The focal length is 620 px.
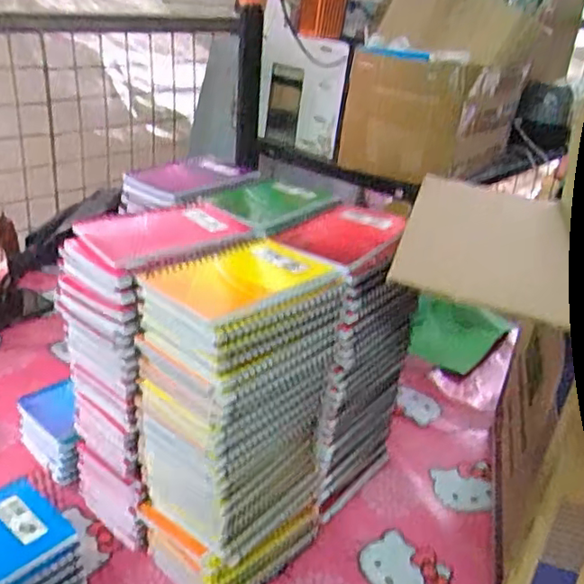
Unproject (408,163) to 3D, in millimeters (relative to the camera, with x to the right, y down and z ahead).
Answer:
(218, -240, 1154)

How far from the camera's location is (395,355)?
2.019 ft

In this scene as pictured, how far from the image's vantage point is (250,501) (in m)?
0.496

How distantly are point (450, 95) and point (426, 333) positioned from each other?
0.401 m

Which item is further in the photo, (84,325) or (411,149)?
(411,149)

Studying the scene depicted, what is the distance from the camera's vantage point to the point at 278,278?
0.467m

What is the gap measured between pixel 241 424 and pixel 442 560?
0.284 metres

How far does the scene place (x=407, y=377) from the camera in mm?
844

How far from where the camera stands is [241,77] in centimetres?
135.5

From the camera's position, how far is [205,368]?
416 mm

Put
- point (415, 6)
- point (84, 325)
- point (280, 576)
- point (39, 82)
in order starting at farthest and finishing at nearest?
1. point (415, 6)
2. point (39, 82)
3. point (280, 576)
4. point (84, 325)

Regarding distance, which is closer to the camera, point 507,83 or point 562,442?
point 562,442

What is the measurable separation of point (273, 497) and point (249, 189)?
31.6 centimetres

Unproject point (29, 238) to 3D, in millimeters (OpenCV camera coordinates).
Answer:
(-460, -94, 1082)

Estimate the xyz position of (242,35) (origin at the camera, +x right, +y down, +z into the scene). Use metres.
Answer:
(-0.100, -0.521, 1.255)

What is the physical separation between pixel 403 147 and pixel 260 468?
2.642ft

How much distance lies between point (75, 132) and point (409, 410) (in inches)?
30.44

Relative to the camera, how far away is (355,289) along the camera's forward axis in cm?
50.7

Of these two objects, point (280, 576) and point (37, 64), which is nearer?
point (280, 576)

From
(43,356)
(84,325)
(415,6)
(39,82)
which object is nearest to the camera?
(84,325)

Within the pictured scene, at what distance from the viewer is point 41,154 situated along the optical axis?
1068mm

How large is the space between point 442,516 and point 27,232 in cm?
83.5

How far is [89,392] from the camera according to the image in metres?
0.550
